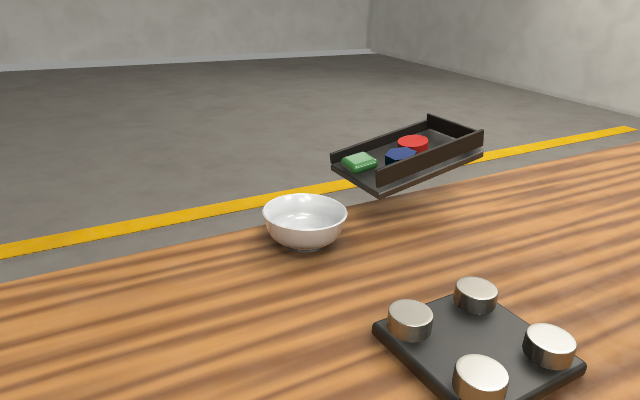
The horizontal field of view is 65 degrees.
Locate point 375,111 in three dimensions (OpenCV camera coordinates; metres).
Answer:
(0.503, -0.802, 4.562)

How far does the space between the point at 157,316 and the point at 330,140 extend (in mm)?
3203

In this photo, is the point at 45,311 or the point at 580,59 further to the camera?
the point at 580,59

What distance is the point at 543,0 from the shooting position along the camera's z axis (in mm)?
5390

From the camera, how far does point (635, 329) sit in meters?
0.592

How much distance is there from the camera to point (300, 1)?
747.8 cm

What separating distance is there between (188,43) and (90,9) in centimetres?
125.9

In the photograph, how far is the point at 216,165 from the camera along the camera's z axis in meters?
3.151

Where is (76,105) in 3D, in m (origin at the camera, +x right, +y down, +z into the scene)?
(-2.092, -0.812, 4.326)

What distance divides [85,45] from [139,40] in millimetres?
655

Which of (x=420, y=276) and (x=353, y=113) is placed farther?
(x=353, y=113)

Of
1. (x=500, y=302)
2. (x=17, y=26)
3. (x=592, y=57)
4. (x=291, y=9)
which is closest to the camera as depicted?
(x=500, y=302)

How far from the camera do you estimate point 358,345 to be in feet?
1.792

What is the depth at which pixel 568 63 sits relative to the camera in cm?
527.6

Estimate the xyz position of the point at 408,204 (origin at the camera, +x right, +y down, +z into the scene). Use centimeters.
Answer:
(15.6, 0.8, 88.9)

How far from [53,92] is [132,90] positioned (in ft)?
2.289

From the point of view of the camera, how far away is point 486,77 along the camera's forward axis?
621.9 cm

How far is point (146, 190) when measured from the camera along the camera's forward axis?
9.051 feet

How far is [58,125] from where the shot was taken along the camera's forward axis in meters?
3.780

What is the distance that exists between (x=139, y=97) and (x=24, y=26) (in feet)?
7.745

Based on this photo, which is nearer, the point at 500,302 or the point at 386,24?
the point at 500,302

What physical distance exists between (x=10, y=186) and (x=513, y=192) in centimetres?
271.0

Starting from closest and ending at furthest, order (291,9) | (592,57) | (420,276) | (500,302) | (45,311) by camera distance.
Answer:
(45,311), (500,302), (420,276), (592,57), (291,9)
